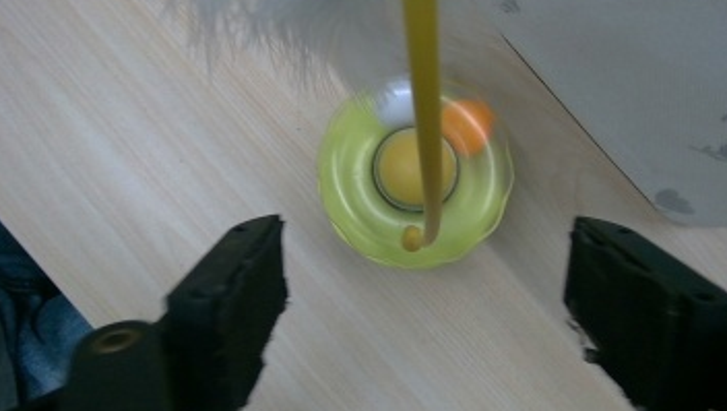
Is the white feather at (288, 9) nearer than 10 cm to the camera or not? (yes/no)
No.
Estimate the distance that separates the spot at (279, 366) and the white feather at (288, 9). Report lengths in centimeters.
Close to 19.6 cm.
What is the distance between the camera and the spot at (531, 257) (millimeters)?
The spot at (531, 257) sits about 241 mm away.
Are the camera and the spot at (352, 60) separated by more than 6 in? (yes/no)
Yes.
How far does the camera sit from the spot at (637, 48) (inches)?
Roughly 6.5 in.
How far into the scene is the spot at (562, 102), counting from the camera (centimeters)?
Maybe 23.8 cm.
